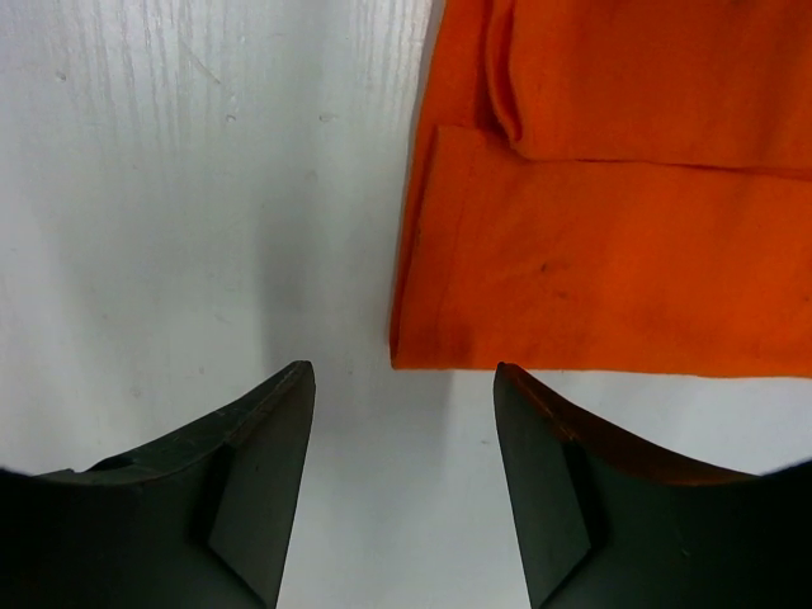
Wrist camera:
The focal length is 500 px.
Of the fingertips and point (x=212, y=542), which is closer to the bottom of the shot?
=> Point (x=212, y=542).
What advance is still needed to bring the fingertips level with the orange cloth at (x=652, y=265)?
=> 4.7 centimeters.
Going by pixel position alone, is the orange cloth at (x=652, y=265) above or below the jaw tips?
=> Above.
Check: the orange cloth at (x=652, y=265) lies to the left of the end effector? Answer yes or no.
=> No.
